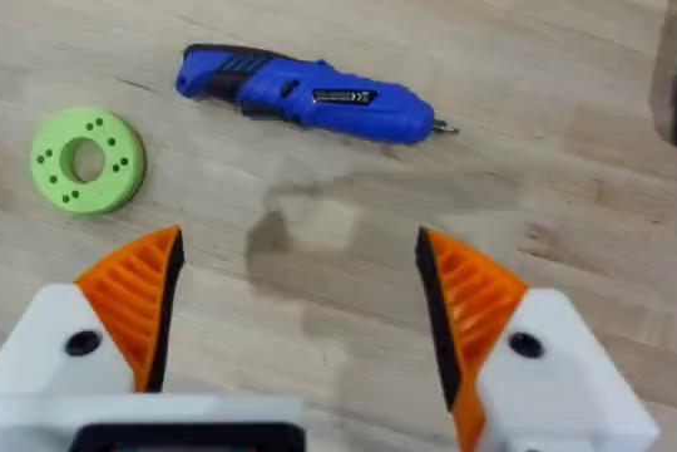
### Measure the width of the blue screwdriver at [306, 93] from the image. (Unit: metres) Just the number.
0.052

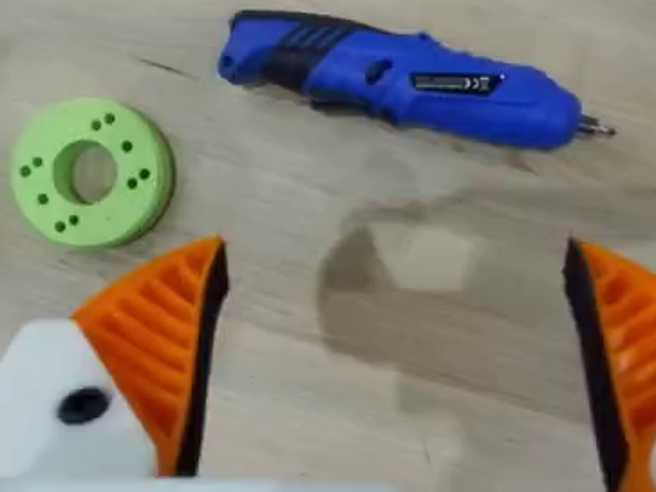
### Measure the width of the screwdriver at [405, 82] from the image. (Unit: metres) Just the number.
0.052

